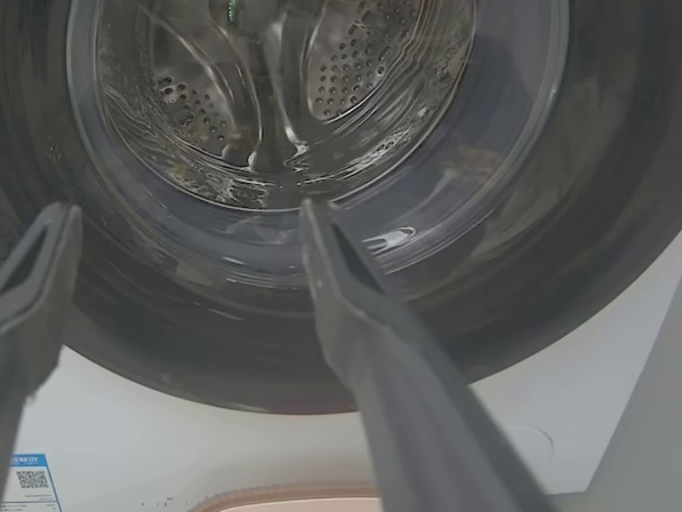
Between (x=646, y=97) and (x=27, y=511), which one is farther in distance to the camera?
(x=27, y=511)

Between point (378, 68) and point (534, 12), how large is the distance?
104mm

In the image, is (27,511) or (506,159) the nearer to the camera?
(506,159)

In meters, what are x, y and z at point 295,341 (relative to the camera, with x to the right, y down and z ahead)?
(-0.035, 0.061, 0.420)

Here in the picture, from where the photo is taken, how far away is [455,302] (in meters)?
0.427

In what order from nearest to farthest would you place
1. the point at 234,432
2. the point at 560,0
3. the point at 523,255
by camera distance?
the point at 560,0
the point at 523,255
the point at 234,432

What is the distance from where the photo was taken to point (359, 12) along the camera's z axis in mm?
383

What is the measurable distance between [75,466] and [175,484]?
96 millimetres

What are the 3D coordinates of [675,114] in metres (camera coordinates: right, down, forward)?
(0.191, -0.084, 0.366)

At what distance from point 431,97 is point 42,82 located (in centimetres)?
27.4

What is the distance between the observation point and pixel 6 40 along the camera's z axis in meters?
0.275

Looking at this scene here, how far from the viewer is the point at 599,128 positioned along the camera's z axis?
0.376 meters

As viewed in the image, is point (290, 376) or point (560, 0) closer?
point (560, 0)

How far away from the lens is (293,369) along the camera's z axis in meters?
0.428

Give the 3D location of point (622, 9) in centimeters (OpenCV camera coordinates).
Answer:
(15.4, -13.7, 33.6)

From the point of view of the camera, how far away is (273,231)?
0.453 m

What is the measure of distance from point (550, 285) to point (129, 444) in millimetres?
369

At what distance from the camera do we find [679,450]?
77.1 cm

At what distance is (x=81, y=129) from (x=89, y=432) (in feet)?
0.945

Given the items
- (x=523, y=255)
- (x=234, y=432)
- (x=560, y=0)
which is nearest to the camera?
(x=560, y=0)

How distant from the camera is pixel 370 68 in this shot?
0.414 m

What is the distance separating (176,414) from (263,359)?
0.128m

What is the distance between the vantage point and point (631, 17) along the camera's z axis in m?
0.338
